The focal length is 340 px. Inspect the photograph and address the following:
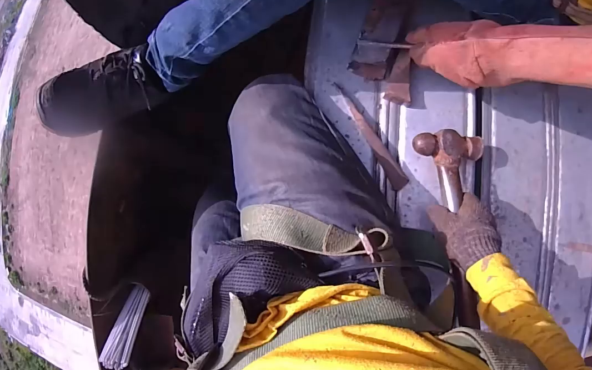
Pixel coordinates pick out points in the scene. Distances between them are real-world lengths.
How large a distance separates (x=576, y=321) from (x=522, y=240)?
0.23 m

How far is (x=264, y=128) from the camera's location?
1.553 feet

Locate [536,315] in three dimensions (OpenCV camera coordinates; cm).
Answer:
(28.0, 15.2, 31.0)

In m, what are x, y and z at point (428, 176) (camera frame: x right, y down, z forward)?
(0.213, -0.017, 0.527)

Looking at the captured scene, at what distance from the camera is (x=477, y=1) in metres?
0.39

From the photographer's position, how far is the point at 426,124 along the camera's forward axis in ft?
1.76

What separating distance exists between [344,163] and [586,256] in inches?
19.97

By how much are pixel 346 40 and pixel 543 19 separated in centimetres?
33.9

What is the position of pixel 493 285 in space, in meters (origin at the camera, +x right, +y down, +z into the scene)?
(0.233, 0.118, 0.347)

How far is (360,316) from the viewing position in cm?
30.2

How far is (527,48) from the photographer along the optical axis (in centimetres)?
32.5

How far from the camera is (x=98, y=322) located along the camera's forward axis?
52.3 cm

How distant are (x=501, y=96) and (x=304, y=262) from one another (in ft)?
1.52

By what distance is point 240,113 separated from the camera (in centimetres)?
52.3

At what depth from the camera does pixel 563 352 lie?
26.1cm

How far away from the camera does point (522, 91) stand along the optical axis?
522 millimetres
